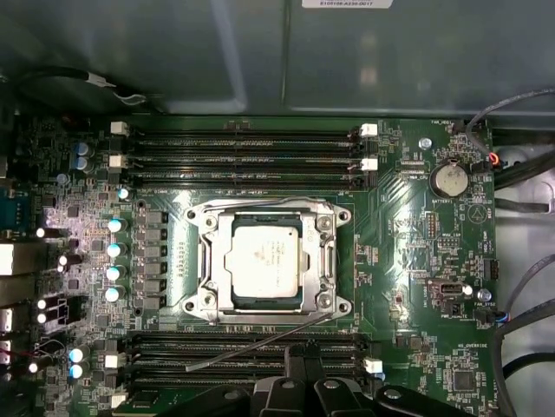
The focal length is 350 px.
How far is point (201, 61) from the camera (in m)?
0.158
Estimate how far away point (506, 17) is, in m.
0.121
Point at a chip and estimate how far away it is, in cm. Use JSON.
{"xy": [463, 378], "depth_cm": 20.8}
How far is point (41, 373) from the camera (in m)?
0.208
